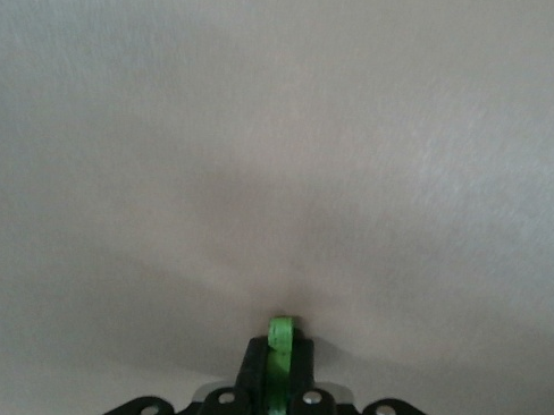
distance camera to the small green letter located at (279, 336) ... 5.9 inches
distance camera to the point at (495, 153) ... 5.7 inches
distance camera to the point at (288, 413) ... 4.7 inches
